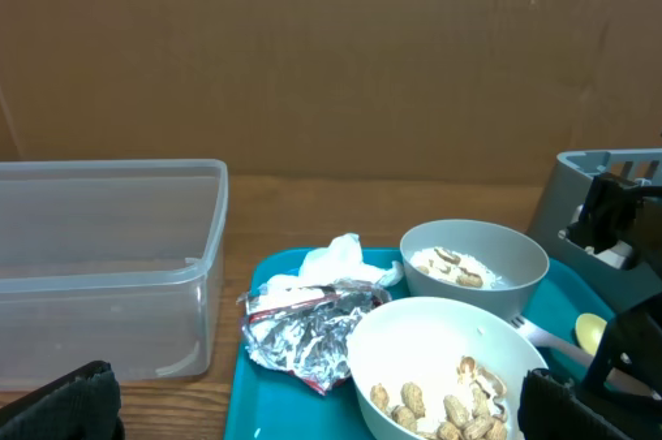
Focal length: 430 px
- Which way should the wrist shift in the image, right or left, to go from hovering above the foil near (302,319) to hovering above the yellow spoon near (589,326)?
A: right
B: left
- A
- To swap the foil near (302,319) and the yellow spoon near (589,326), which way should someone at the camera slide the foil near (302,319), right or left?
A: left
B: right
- B
